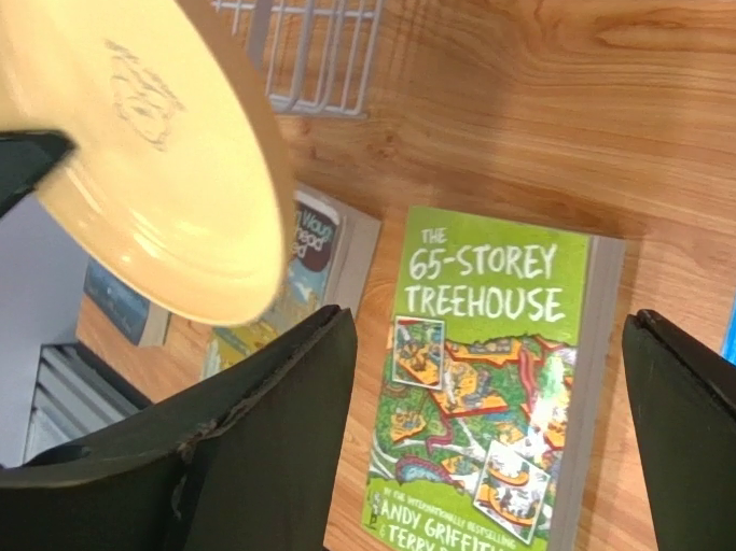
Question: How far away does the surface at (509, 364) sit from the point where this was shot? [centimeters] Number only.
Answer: 34.7

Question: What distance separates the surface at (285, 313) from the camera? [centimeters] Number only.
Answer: 49.2

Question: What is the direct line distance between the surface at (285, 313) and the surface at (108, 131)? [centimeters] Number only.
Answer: 18.7

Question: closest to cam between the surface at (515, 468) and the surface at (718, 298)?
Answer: surface at (718, 298)

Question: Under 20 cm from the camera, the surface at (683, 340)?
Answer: Yes

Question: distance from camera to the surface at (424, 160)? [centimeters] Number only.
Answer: 42.9

